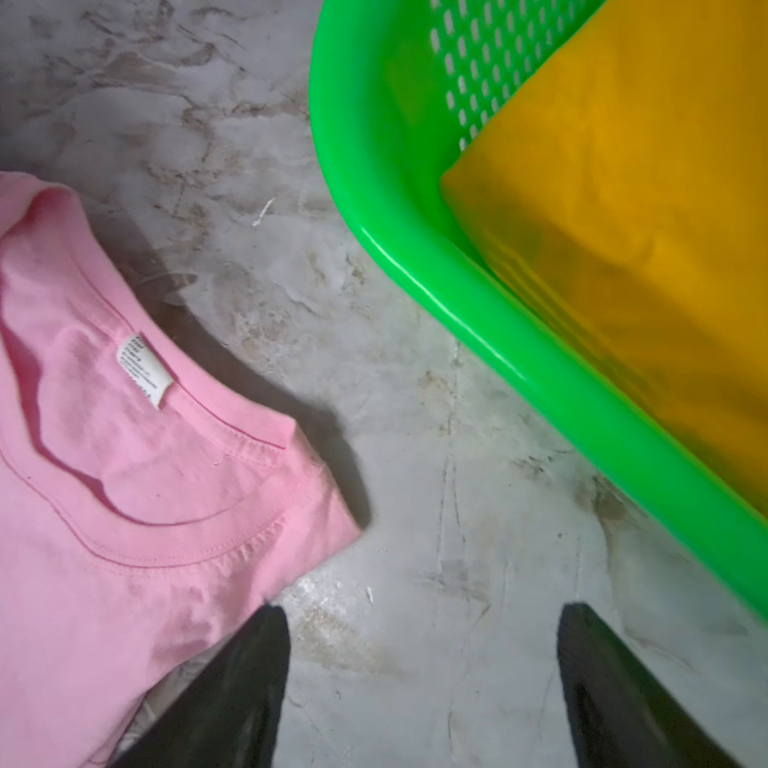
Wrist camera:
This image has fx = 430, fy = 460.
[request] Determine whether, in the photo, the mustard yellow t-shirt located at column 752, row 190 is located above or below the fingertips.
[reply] In the photo, the mustard yellow t-shirt located at column 752, row 190 is above the fingertips.
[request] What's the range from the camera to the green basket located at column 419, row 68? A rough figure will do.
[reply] I'd say 14 cm.
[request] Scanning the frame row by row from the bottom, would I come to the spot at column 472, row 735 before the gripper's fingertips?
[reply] Yep.
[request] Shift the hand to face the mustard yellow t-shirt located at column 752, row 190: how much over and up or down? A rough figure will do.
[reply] 13 cm right and 8 cm up, then it's aligned.
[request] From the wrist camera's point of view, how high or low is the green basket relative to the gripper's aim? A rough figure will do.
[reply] Shift 11 cm up to line up.
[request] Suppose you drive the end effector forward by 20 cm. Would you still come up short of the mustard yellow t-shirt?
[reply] nope
